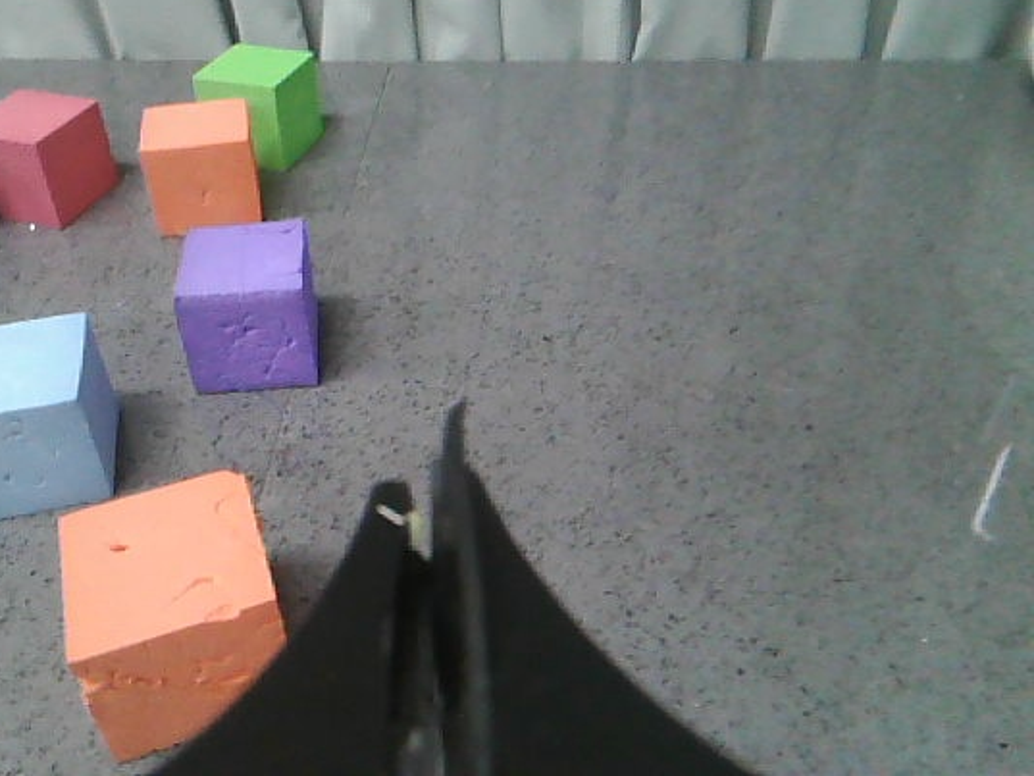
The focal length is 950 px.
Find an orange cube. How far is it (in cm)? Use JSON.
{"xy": [172, 613], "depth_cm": 29.0}
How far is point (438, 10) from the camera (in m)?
0.756
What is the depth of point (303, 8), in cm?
77.8
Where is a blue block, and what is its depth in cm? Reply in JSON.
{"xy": [18, 418], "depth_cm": 37.5}
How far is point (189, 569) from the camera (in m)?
0.303
